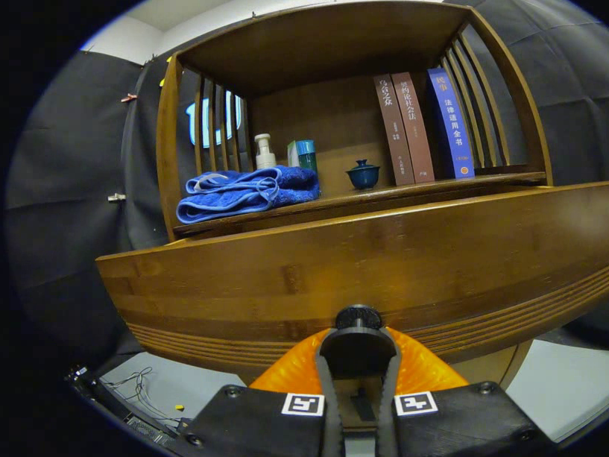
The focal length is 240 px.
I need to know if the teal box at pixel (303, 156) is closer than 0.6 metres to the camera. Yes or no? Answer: Yes
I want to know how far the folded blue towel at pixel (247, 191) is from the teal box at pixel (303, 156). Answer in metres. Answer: 0.236 metres
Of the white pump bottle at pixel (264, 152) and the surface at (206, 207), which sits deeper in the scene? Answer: The white pump bottle at pixel (264, 152)
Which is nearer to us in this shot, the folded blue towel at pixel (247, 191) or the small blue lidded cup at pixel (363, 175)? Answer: The folded blue towel
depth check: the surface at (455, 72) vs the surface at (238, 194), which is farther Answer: The surface at (455, 72)
